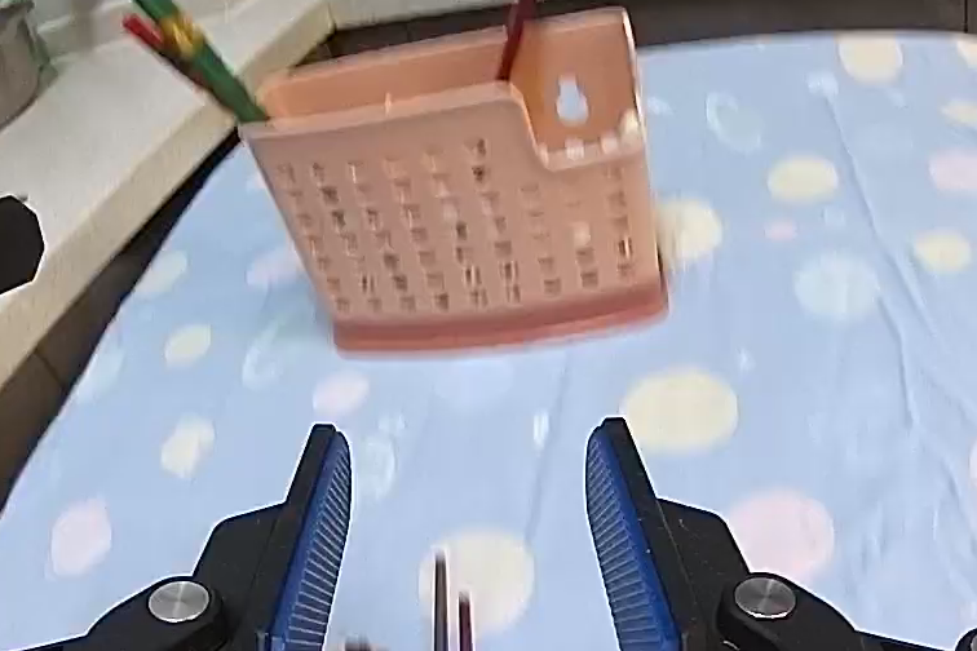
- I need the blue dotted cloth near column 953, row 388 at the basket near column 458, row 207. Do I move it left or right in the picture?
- left
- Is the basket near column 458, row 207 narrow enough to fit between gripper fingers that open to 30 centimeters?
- yes
